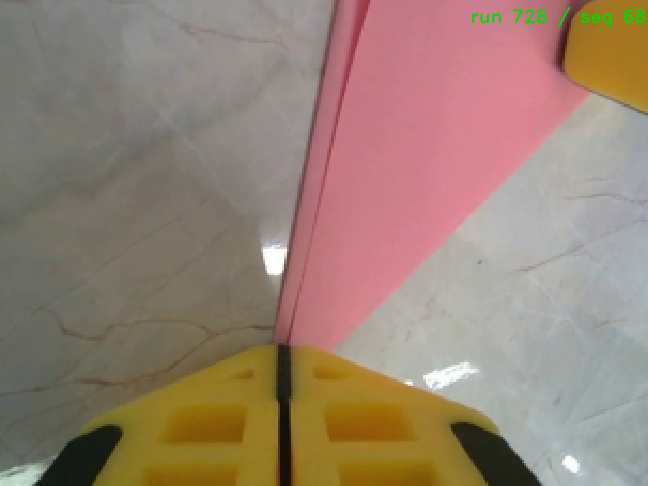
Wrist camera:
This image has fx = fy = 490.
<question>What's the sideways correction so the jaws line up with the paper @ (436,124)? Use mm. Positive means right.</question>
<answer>+29</answer>
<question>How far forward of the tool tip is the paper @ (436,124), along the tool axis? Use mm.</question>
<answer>22</answer>
